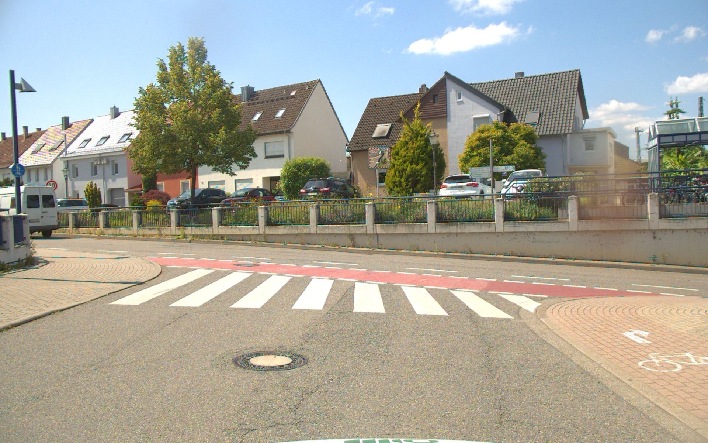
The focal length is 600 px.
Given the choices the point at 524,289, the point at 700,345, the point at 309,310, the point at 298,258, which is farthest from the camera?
the point at 298,258

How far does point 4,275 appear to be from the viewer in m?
13.4

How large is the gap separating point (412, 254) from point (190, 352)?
54.8 feet

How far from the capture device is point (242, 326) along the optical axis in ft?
26.0

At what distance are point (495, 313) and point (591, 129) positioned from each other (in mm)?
34708

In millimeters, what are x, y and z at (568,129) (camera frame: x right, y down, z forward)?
(13657, -5504, 39048)

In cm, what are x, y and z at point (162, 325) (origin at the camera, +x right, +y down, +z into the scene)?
(-266, 138, 802)

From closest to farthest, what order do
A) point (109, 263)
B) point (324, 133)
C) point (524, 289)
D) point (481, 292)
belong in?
point (481, 292)
point (524, 289)
point (109, 263)
point (324, 133)

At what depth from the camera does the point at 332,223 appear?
81.2ft

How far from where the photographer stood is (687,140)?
22.0 metres

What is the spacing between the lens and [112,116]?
71.6m

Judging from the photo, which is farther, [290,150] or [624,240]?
[290,150]

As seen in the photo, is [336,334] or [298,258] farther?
[298,258]

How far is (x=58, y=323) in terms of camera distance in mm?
8223

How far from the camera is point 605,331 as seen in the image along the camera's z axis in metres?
7.87

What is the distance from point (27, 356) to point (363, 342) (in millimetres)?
3669

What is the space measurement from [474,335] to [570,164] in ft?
117

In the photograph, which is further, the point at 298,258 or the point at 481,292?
the point at 298,258

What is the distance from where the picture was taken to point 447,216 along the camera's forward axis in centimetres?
2279

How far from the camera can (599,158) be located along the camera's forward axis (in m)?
40.5

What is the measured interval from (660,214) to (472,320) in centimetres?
1439

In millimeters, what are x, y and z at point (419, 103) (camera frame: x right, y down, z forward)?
(4426, -8072, 44114)

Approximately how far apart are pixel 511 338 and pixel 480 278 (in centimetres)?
751
